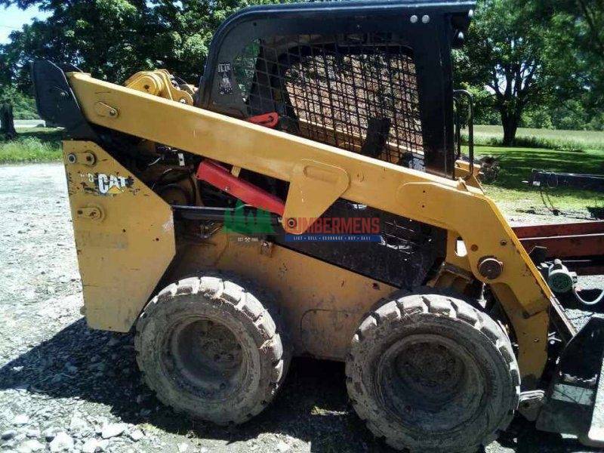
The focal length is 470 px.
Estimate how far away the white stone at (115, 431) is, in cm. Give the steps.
Opposite edges: (100, 431), (126, 428)
True size ≈ 16.0 cm
Size in pixels = sqrt((126 - 100)^2 + (431 - 428)^2) = 26 px
Distance from the camera = focal length * true size / size in pixels = 470 * 16.0 / 26 = 289.2 cm
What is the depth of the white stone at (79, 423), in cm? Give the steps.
Opposite edges: (69, 425), (87, 425)
True size ≈ 11.6 cm
Size in pixels = 87 - 69 = 18 px
Distance from the camera = focal length * true size / size in pixels = 470 * 11.6 / 18 = 302.9 cm
